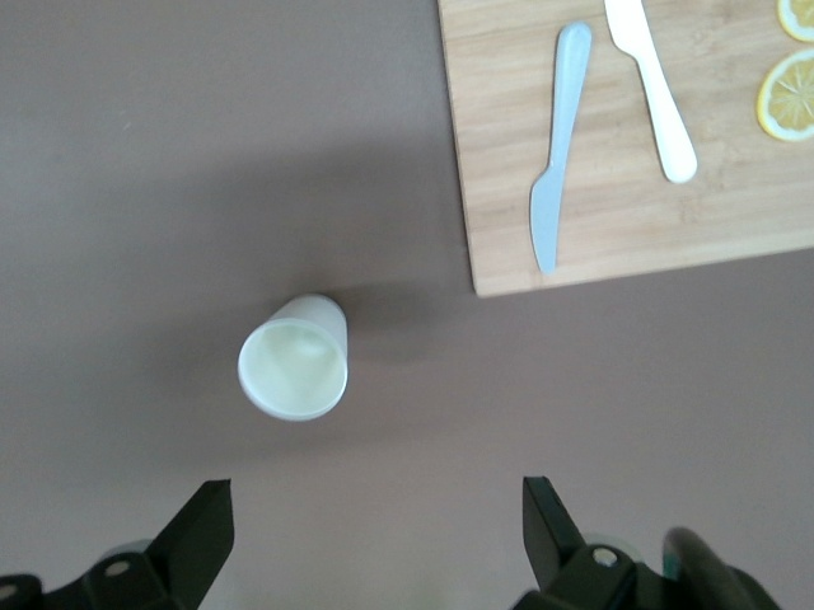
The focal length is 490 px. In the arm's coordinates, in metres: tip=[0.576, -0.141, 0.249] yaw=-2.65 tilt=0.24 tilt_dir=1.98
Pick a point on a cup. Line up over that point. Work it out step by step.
Cup: at (293, 362)
Spot straight below the gripper: (399, 272)
Gap right in the picture ≈ -0.086 m
Gap up in the picture ≈ -0.068 m
Picture right, in the arm's axes = (cos(yaw), sin(yaw)) = (cos(-2.65), sin(-2.65)) = (-0.882, -0.472)
Picture up, in the arm's axes = (-sin(yaw), cos(yaw)) = (0.472, -0.882)
Move = gap right * picture right + gap up * picture up = -0.086 * (-0.882, -0.472) + (-0.068) * (0.472, -0.882) = (0.044, 0.101) m
Goal = tip + move = (0.576, -0.141) + (0.044, 0.101) = (0.620, -0.040) m
Distance to move = sqrt(0.044^2 + 0.101^2) = 0.110 m
Lined up to begin with (within 0.02 m)? 0.110 >= 0.02, so no
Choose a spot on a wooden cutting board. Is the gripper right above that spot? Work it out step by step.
Wooden cutting board: at (628, 223)
Spot straight below the gripper: (399, 272)
Gap right in the picture ≈ 0.178 m
Gap up in the picture ≈ 0.042 m
Picture right, in the arm's axes = (cos(yaw), sin(yaw)) = (cos(-2.65), sin(-2.65)) = (-0.882, -0.472)
Picture up, in the arm's axes = (-sin(yaw), cos(yaw)) = (0.472, -0.882)
Move = gap right * picture right + gap up * picture up = 0.178 * (-0.882, -0.472) + 0.042 * (0.472, -0.882) = (-0.137, -0.121) m
Goal = tip + move = (0.576, -0.141) + (-0.137, -0.121) = (0.439, -0.262) m
Distance to move = sqrt((-0.137)^2 + (-0.121)^2) = 0.183 m
Lined up (within 0.02 m)? 0.183 >= 0.02, so no
